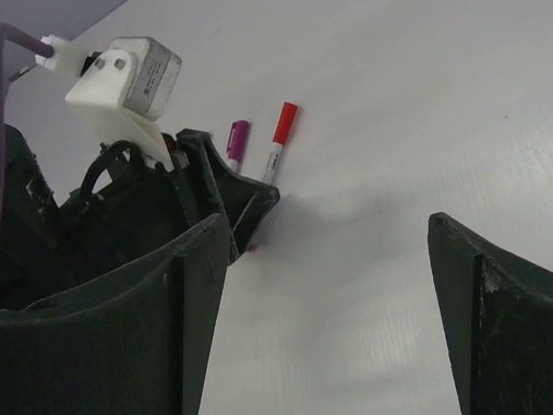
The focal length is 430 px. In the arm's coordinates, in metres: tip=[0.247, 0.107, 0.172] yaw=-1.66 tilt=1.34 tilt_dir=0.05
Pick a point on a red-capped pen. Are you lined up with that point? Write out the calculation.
Red-capped pen: pixel (288, 111)
Spot straight below the gripper: (459, 287)
Error right in the image: about -0.131 m
Error up in the image: about 0.167 m
Image right, in the arm's axes = (cos(yaw), sin(yaw)) = (cos(-1.66), sin(-1.66)) = (-0.089, -0.996)
Image up, in the arm's axes = (-sin(yaw), cos(yaw)) = (0.996, -0.089)
Move = error right * image right + error up * image up = -0.131 * (-0.089, -0.996) + 0.167 * (0.996, -0.089) = (0.178, 0.116) m
Target = tip + move = (0.247, 0.107) + (0.178, 0.116) = (0.425, 0.223) m
Distance to move = sqrt(0.178^2 + 0.116^2) = 0.212 m
Lined up (within 0.02 m)? 0.212 >= 0.02, so no
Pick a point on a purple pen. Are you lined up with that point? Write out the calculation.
Purple pen: pixel (240, 128)
Spot straight below the gripper: (459, 287)
Error right in the image: about -0.190 m
Error up in the image: about 0.167 m
Image right, in the arm's axes = (cos(yaw), sin(yaw)) = (cos(-1.66), sin(-1.66)) = (-0.089, -0.996)
Image up, in the arm's axes = (-sin(yaw), cos(yaw)) = (0.996, -0.089)
Move = error right * image right + error up * image up = -0.190 * (-0.089, -0.996) + 0.167 * (0.996, -0.089) = (0.183, 0.174) m
Target = tip + move = (0.247, 0.107) + (0.183, 0.174) = (0.430, 0.281) m
Distance to move = sqrt(0.183^2 + 0.174^2) = 0.253 m
Lined up (within 0.02 m)? 0.253 >= 0.02, so no
